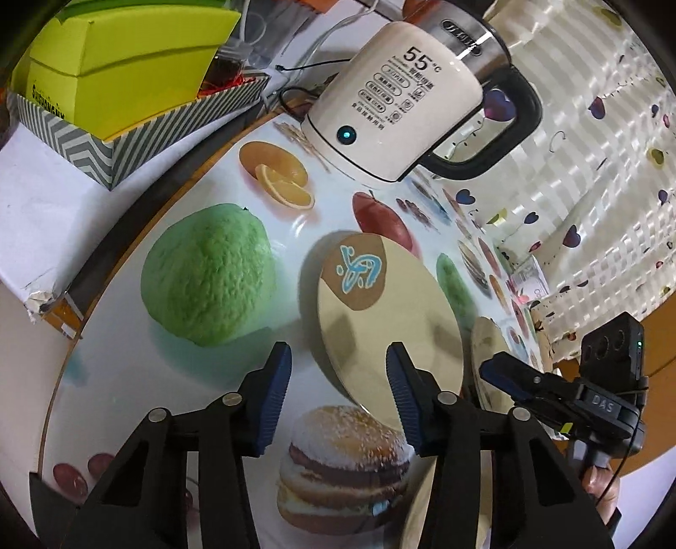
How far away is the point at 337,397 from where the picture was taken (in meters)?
0.138

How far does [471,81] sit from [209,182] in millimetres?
257

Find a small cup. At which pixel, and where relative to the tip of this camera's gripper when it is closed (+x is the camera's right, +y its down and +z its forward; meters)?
(528, 278), offset (0.463, -0.048, 0.370)

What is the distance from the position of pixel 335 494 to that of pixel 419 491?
0.057 meters

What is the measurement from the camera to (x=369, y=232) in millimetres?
234

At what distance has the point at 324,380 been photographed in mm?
138

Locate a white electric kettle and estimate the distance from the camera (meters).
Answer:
(397,114), 0.203 meters

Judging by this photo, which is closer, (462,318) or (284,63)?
(462,318)

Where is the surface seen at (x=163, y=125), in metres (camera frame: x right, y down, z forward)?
(-0.109, -0.100, 0.114)

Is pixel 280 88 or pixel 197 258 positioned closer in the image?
pixel 197 258

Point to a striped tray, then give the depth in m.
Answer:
(130, 156), 0.103 m

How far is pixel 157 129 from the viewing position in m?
0.112

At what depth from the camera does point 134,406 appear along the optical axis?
0.076 meters

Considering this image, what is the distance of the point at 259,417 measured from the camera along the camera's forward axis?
67 millimetres

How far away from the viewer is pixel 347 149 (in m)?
0.241

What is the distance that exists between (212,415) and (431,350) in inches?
6.88

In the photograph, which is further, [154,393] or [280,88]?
[280,88]

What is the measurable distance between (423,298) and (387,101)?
18.7cm

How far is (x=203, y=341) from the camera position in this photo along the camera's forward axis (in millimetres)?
109

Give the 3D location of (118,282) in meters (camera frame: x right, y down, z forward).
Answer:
(-0.105, -0.001, 0.092)
